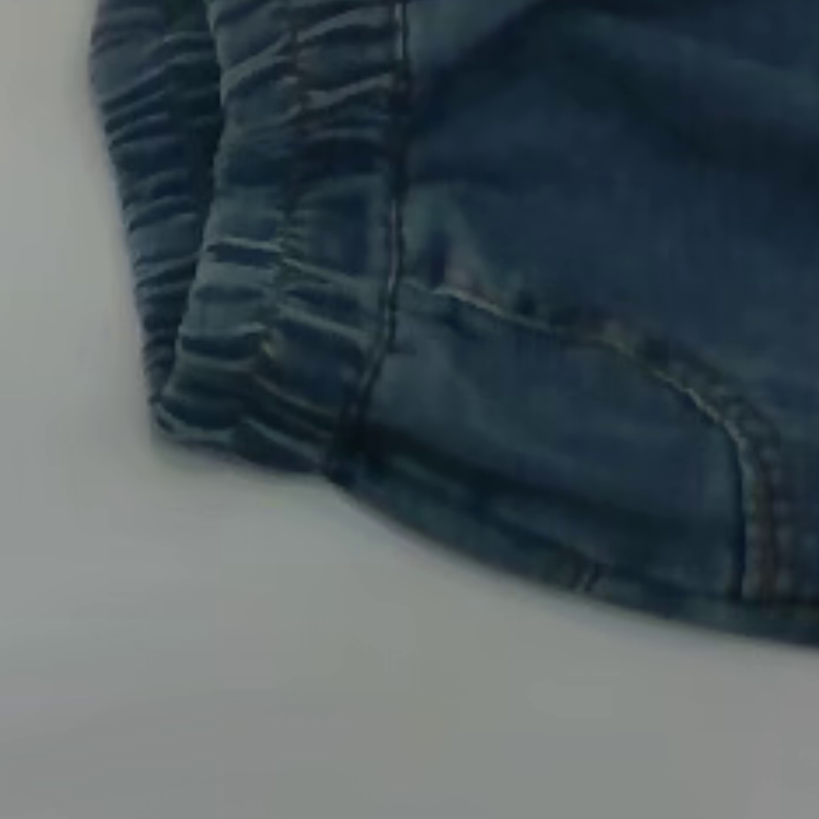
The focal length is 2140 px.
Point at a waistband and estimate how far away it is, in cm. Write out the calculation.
Location: (246, 57)
Edge pixels: (100, 100), (408, 93)
Size in pixels = sqrt((408 - 100)**2 + (100 - 93)**2) = 308 px
Physical size ~ 7.5 cm
Depth = focal length * physical size / size in pixels = 2140 * 7.5 / 308 = 52.1 cm
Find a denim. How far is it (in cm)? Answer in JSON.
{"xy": [747, 169], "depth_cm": 47.6}
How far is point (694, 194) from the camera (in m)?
0.474
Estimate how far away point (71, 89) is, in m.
0.534
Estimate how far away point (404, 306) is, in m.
0.459
